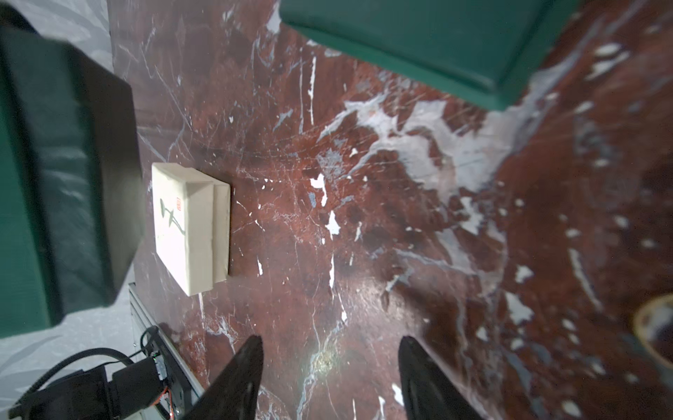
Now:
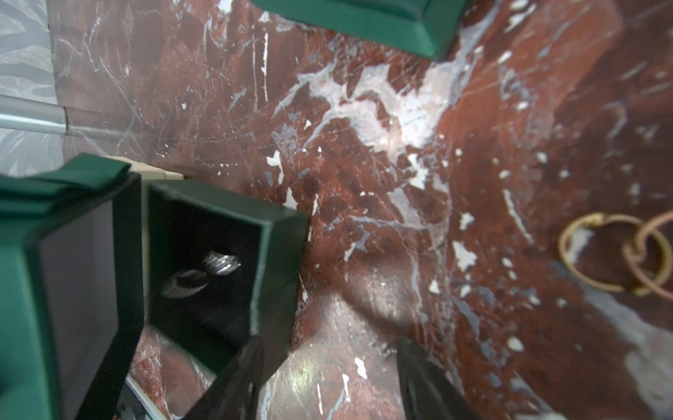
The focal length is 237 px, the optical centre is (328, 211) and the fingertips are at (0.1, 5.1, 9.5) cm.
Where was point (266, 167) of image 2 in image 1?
[309, 188]
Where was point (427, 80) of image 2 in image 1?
[488, 123]
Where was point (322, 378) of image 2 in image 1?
[358, 396]
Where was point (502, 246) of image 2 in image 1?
[564, 307]
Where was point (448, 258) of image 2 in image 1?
[500, 308]
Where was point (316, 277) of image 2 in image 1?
[356, 300]
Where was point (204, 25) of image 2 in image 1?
[252, 43]
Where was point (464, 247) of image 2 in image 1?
[520, 300]
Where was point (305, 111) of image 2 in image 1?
[351, 139]
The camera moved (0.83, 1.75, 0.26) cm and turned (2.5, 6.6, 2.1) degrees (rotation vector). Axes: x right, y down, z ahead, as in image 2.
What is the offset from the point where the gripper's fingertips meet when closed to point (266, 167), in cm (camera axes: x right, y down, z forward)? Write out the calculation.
Same point in image 1: (309, 188)
Lens distortion: small
With the camera's turn undone = (309, 188) rotated by (-2.5, -6.6, -2.1) degrees = (281, 199)
Shift in y = 199 - 167 = 32 px
Pixels from centre = 199 - 211 = -12 px
Depth = (focal length * move down - pixels from centre * move ahead) / shift = (237 * 1.75 - (-12) * 0.26) / 32 = (414.75 - (-3.12)) / 32 = 417.87 / 32 = 13.1 cm
Right of the camera: about -3.5 cm
Down from the camera: about -2.2 cm
Offset = (right, down, depth) - fingertips = (-3.5, -2.2, 13.1) - (0.1, 5.1, 9.5) = (-3.6, -7.3, 3.6) cm
Would closing now pinch that exact spot? no
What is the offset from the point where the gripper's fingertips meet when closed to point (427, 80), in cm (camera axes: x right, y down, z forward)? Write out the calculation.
Same point in image 1: (488, 123)
Lens distortion: small
With the camera's turn undone = (488, 123) rotated by (-2.5, -6.6, -2.1) degrees = (446, 135)
Shift in y = 135 - 80 = 55 px
Pixels from centre = 135 - 211 = -76 px
Depth = (focal length * move down - pixels from centre * move ahead) / shift = (237 * 1.75 - (-76) * 0.26) / 55 = (414.75 - (-19.76)) / 55 = 434.51 / 55 = 7.9 cm
Right of the camera: about 3.3 cm
Down from the camera: about -4.1 cm
Offset = (right, down, depth) - fingertips = (3.3, -4.1, 7.9) - (0.1, 5.1, 9.5) = (3.2, -9.2, -1.6) cm
Would closing now pinch that exact spot? no
